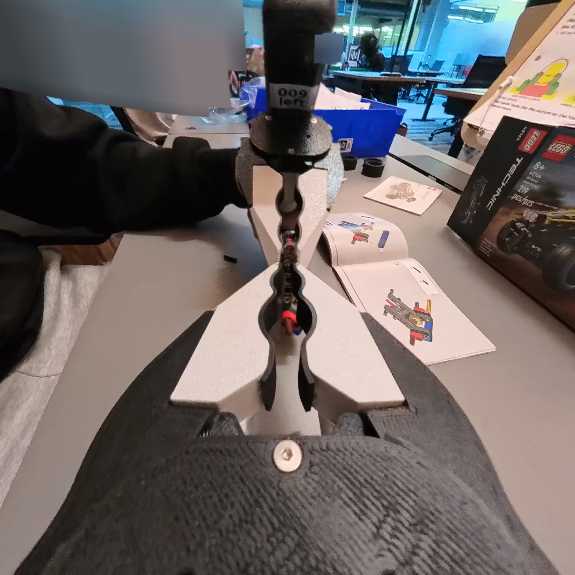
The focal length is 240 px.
distance the point at x=18, y=165 to the point at x=428, y=5 (cm)	761
the point at x=405, y=73 to the point at x=408, y=326 straight line (cm)	433
distance from camera to the point at x=408, y=326 (cm)	23
Euclidean the point at x=278, y=367–the point at x=189, y=285 (cm)	13
